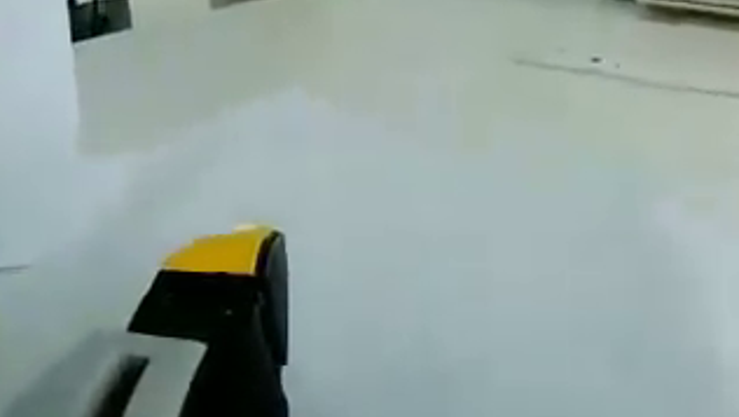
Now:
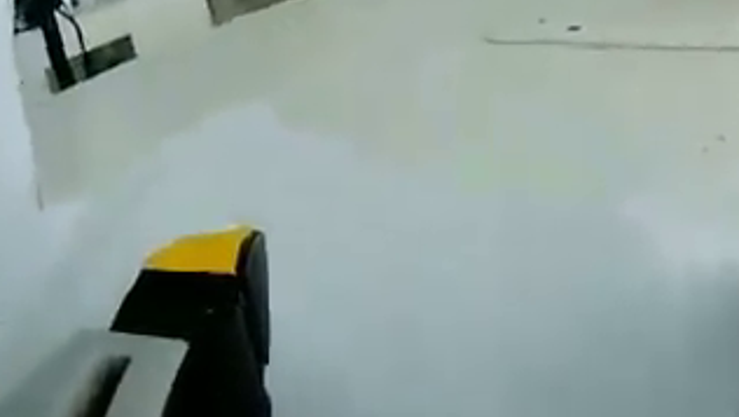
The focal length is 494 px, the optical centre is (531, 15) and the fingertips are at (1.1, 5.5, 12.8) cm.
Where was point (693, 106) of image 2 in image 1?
[699, 142]
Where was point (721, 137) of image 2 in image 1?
[718, 173]
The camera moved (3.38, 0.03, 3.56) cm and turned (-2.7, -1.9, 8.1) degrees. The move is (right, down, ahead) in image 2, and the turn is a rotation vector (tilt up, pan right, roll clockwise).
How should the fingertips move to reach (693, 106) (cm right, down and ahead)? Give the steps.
Same point in image 1: (699, 142)
Lens distortion: too large to triangulate
Estimated depth ≈ 22.5 cm
Right of the camera ≈ 7.7 cm
Down from the camera ≈ 4.3 cm
From the fingertips = (right, down, depth) − fingertips = (7.7, 4.3, 22.5) − (1.1, 5.5, 12.8) = (6.6, -1.2, 9.7) cm
Between the fingers? no
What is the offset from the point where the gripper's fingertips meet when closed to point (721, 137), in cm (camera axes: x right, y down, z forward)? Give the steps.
Same point in image 1: (718, 173)
Lens distortion: too large to triangulate
Estimated depth ≈ 19.4 cm
Right of the camera ≈ 8.0 cm
Down from the camera ≈ 5.1 cm
From the fingertips = (right, down, depth) − fingertips = (8.0, 5.1, 19.4) − (1.1, 5.5, 12.8) = (6.9, -0.4, 6.6) cm
Between the fingers? no
